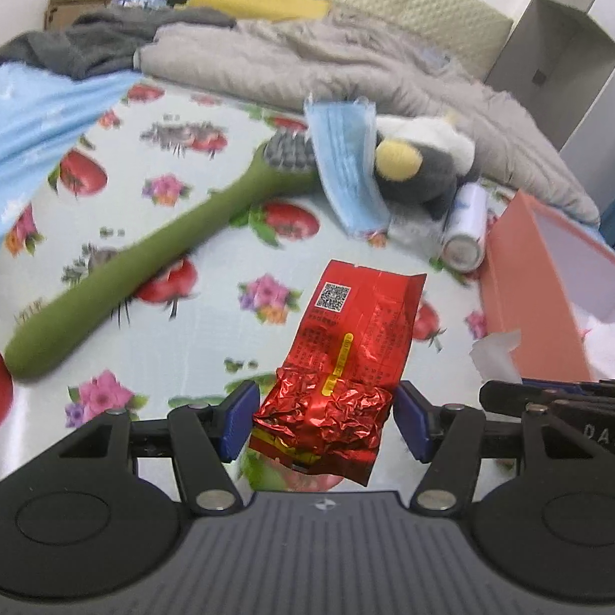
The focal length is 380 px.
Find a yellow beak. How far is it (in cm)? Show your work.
Position in the image: (399, 160)
Opposite edges: (374, 158), (422, 163)
Span in pixels = sqrt((422 - 374)^2 + (163 - 158)^2) = 48 px
True span ≈ 5.8 cm
Distance = focal length * true span / span in pixels = 380 * 5.8 / 48 = 45.9 cm
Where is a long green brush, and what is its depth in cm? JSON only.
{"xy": [143, 268], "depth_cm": 28.3}
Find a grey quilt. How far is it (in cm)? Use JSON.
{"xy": [354, 73], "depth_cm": 61.4}
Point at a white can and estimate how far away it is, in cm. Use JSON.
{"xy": [466, 228], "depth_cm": 45.5}
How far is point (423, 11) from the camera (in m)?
1.456
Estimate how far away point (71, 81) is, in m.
0.476
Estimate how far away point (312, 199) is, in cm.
45.8
